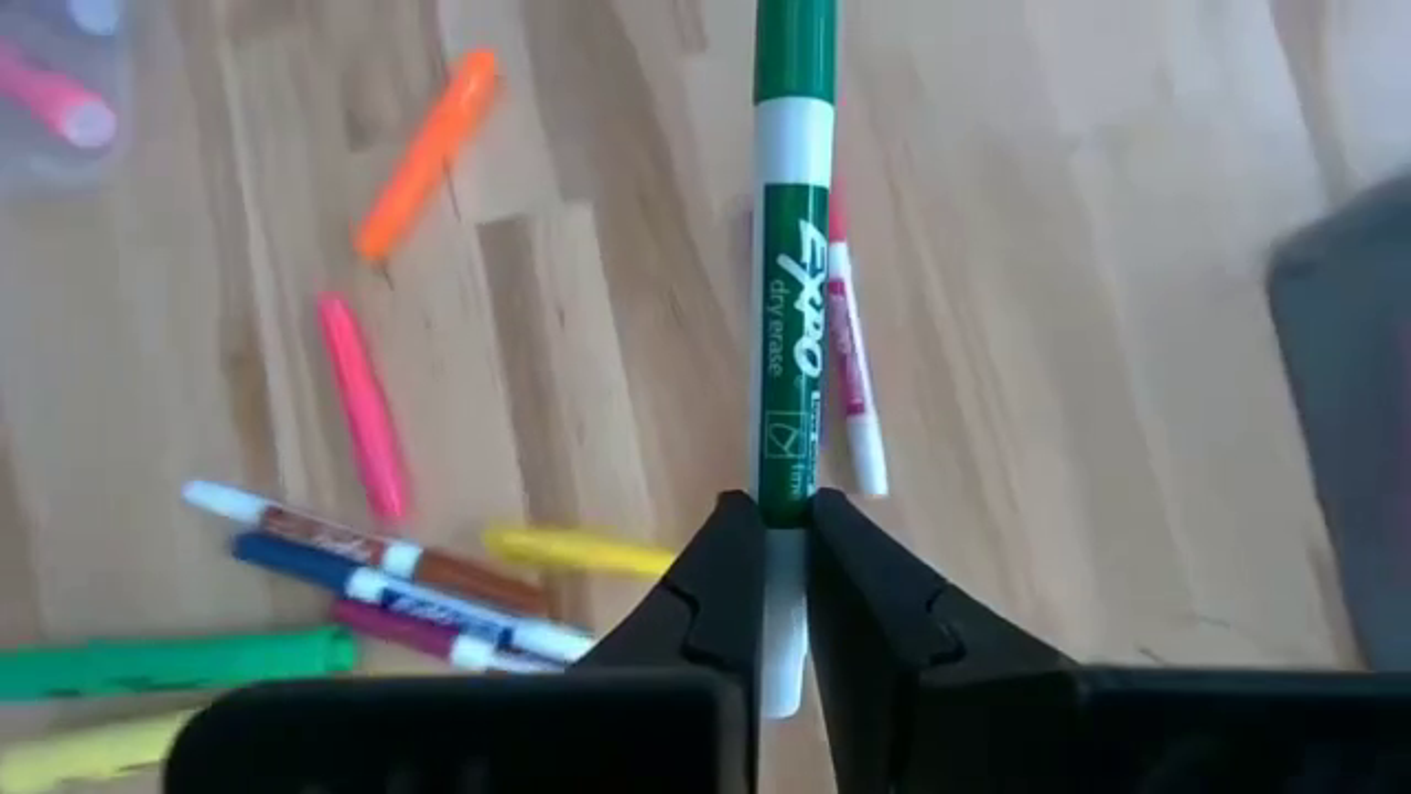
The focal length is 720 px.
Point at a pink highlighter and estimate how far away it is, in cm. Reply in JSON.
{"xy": [360, 389], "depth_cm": 25.4}
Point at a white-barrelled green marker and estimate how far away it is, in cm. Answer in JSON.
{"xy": [785, 91], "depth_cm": 9.1}
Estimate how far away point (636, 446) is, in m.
0.256
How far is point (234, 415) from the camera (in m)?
0.261
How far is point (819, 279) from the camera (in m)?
0.095
